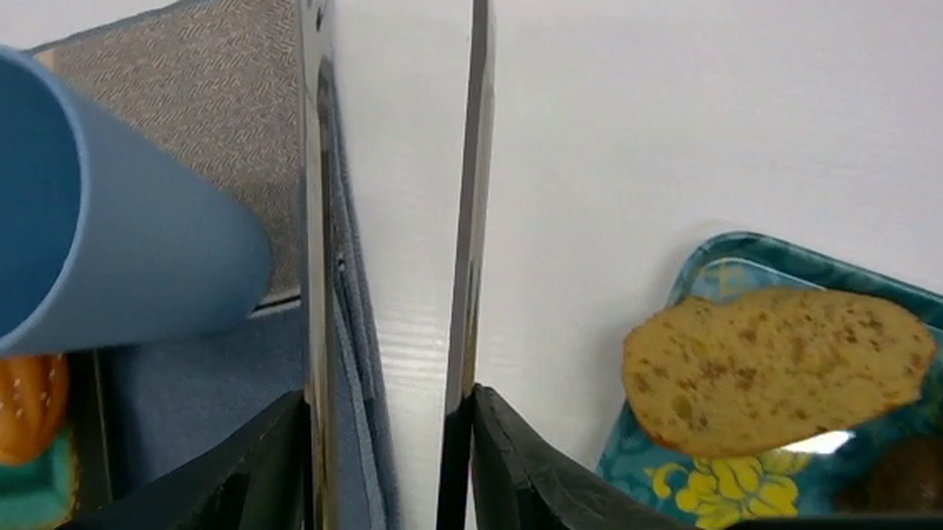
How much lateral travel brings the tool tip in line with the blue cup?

Left: 5.1 inches.

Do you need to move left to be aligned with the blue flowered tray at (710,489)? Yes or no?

No.

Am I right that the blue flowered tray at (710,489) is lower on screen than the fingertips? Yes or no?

Yes.

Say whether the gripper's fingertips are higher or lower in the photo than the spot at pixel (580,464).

Higher.

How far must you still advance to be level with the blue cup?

About 4.1 inches.

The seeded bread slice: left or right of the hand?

Right.

